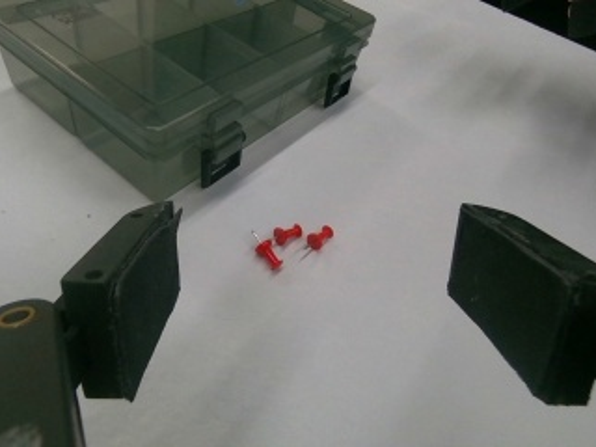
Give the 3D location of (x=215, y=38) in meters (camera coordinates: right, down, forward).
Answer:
(-0.051, -0.113, 0.243)

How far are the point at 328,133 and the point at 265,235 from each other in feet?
0.329

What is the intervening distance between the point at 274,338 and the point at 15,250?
11.7cm

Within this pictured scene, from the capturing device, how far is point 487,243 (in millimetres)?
92

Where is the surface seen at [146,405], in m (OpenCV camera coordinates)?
(-0.054, 0.065, 0.141)

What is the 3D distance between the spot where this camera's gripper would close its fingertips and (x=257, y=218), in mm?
100

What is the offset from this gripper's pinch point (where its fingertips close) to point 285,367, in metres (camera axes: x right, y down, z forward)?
(-0.008, 0.056, 0.051)

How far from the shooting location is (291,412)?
153 mm

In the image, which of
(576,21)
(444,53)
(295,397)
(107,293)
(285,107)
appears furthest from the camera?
(444,53)

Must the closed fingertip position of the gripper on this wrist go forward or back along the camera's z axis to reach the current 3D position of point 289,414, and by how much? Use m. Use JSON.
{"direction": "forward", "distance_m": 0.040}

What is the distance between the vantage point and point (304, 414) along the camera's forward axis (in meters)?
0.154

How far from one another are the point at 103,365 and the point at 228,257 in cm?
12.0

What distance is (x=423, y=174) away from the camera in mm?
266

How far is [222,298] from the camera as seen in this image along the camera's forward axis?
175 millimetres

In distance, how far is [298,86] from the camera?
0.803 ft

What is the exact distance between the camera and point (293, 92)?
9.57 inches

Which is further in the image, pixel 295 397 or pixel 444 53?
pixel 444 53

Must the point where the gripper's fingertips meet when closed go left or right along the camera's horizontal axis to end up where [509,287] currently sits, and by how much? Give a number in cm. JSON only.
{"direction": "right", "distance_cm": 4.0}

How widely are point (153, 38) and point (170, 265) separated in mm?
175

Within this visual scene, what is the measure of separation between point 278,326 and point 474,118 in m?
0.246

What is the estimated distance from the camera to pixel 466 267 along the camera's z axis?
99mm

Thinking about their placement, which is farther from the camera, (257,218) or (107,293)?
(257,218)

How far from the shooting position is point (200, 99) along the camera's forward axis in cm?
18.1

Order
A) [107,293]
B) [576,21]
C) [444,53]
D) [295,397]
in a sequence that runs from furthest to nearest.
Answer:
[444,53] → [576,21] → [295,397] → [107,293]

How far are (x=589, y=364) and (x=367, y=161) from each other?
199 millimetres

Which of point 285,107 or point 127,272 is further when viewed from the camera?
point 285,107

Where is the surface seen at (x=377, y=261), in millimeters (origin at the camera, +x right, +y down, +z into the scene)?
(40, 20, 210)
